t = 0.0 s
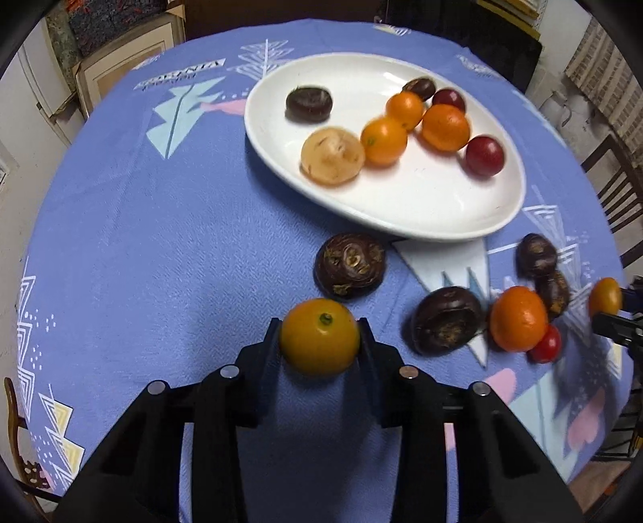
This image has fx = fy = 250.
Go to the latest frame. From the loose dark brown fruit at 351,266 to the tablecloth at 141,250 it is 0.153 m.
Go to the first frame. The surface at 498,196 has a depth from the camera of 0.162 m.
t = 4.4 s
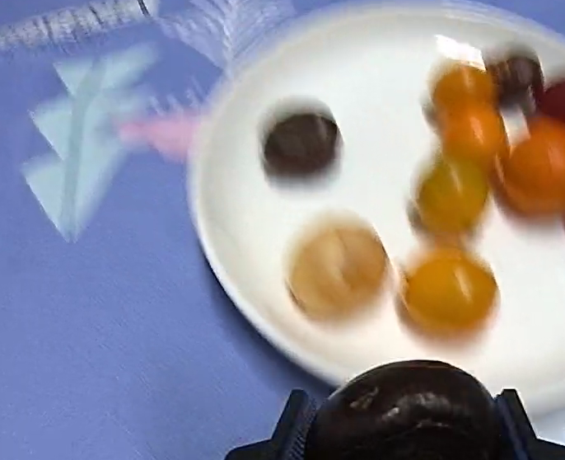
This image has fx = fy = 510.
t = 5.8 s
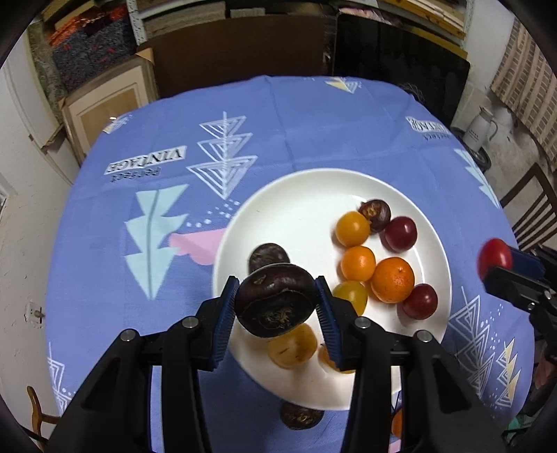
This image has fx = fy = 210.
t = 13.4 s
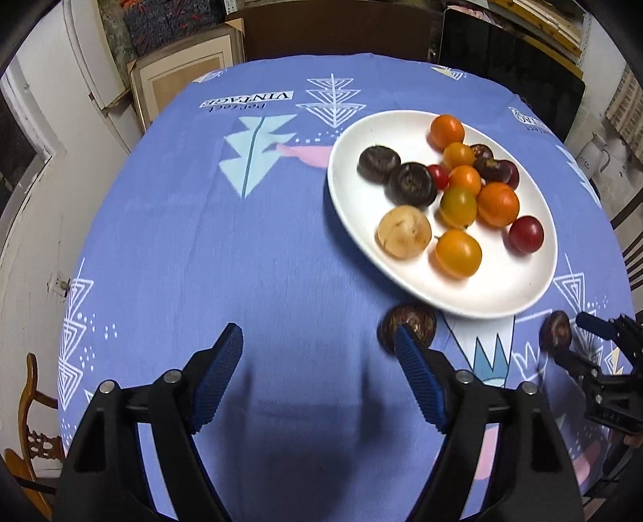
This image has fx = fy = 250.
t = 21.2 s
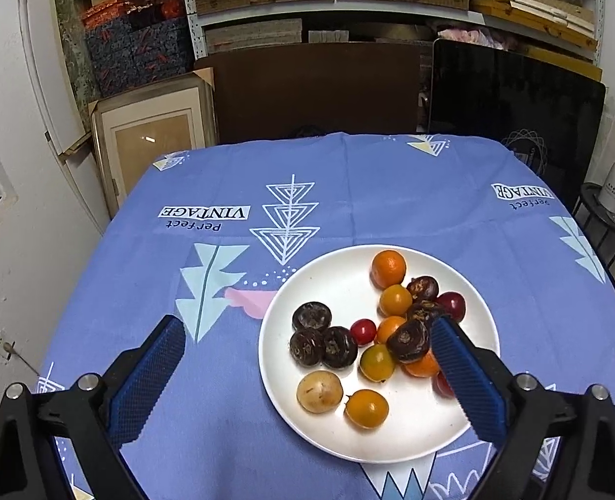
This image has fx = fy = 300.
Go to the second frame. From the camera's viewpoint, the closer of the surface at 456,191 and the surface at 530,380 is the surface at 530,380.
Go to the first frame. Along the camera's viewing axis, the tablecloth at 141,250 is 0.152 m out.
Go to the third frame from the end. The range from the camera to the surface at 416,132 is 0.343 m.
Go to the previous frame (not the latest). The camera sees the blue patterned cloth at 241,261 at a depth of 0.207 m.
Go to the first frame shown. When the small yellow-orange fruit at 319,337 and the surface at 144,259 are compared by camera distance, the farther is the surface at 144,259.
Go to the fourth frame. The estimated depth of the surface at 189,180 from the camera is 0.257 m.
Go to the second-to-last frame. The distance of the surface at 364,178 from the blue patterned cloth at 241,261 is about 0.139 m.
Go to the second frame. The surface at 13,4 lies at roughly 0.460 m from the camera.
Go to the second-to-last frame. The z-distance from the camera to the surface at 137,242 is 0.222 m.
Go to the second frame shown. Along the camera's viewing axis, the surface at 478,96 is 0.248 m out.
